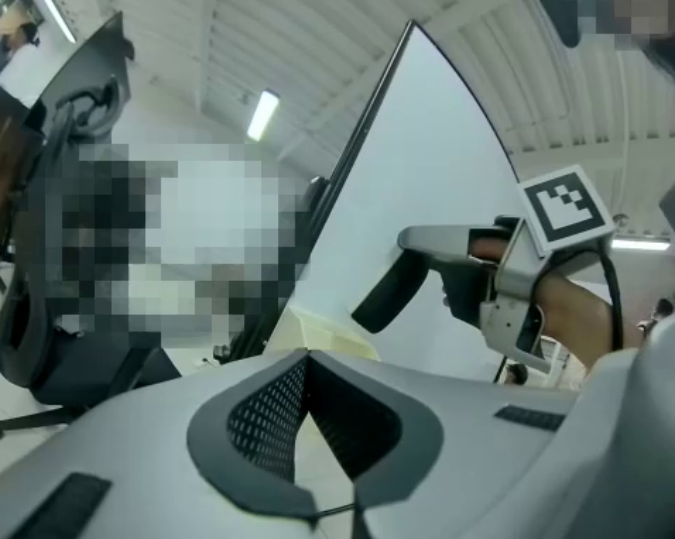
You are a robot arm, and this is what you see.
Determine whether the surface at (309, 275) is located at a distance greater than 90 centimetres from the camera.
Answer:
no
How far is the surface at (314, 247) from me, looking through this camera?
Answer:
38.5 centimetres
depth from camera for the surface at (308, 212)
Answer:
38.7 centimetres
